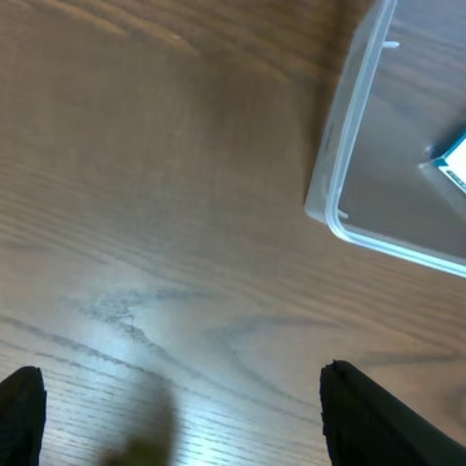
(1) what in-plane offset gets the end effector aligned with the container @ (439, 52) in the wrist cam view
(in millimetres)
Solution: right 194 millimetres, up 56 millimetres
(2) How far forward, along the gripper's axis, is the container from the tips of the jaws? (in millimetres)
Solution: 297 millimetres
